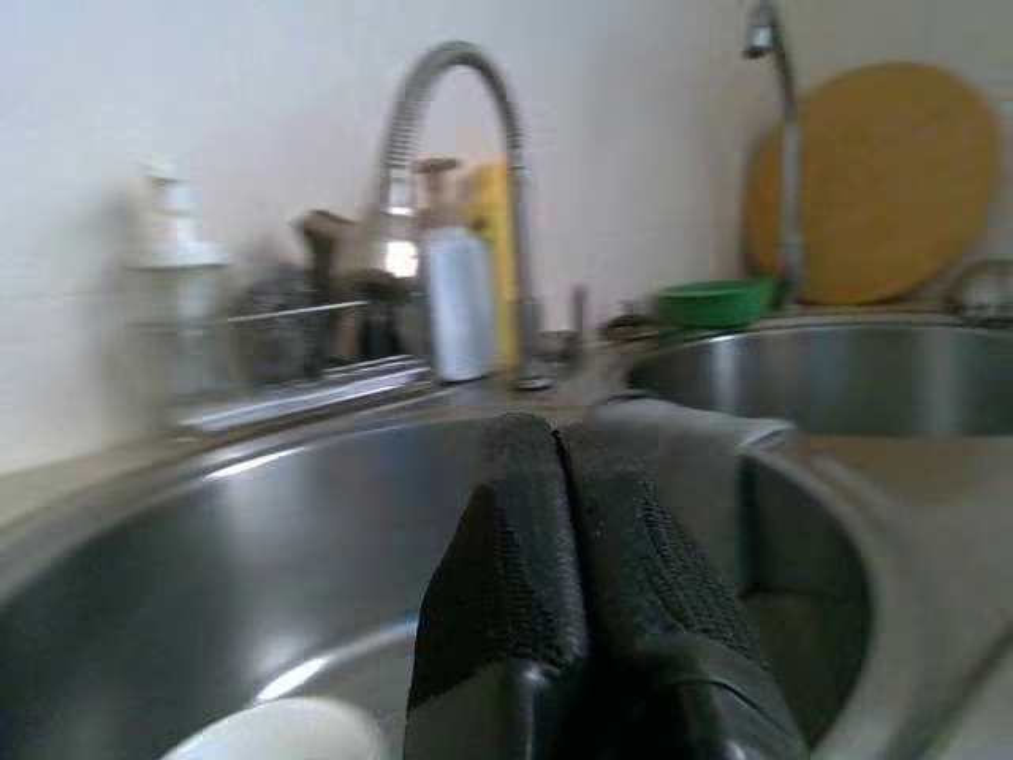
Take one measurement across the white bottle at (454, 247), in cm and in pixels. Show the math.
Physical span ≈ 18.5 cm
Endpoints: (443, 160), (471, 378)
Span in pixels = √((471 − 443)² + (378 − 160)²) = 220 px
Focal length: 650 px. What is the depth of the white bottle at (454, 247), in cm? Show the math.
Depth = focal length × physical span ÷ span in pixels = 650 × 18.5 ÷ 220 = 54.7 cm
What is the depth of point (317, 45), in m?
0.511
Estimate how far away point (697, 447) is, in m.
0.390
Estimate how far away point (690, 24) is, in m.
0.810
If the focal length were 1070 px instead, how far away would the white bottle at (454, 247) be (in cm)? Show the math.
Depth = focal length × physical span ÷ span in pixels = 1070 × 18.5 ÷ 220 = 90.0 cm
